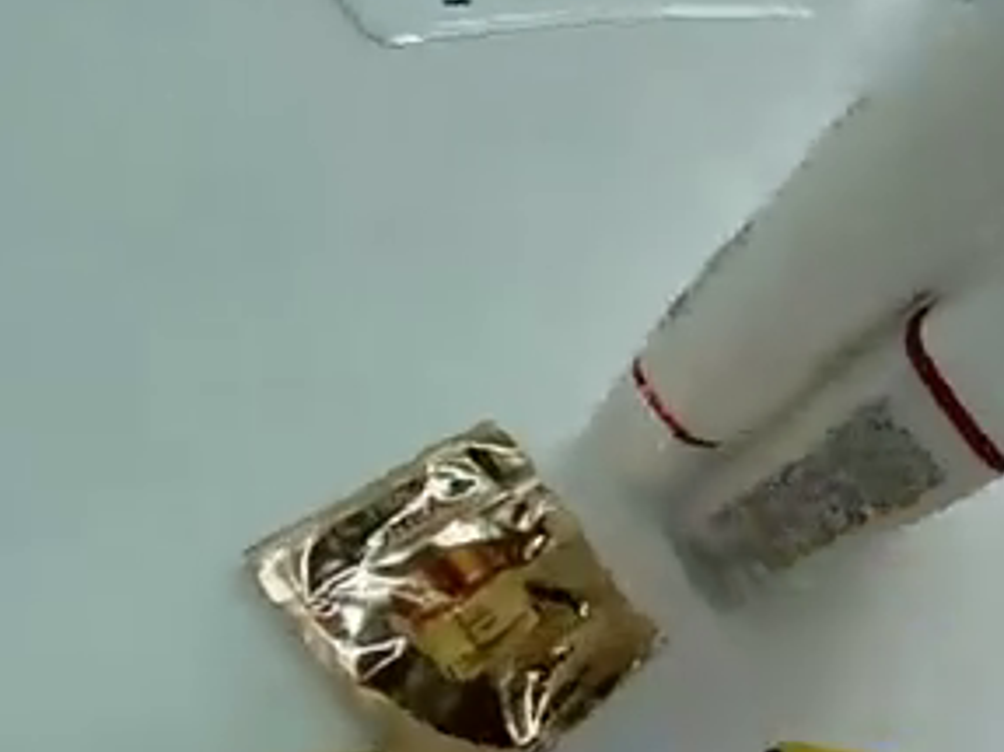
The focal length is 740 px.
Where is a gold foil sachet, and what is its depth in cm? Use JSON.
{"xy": [446, 589], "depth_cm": 13.8}
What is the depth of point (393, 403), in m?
0.16
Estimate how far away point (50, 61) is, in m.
0.17
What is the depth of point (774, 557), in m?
0.14
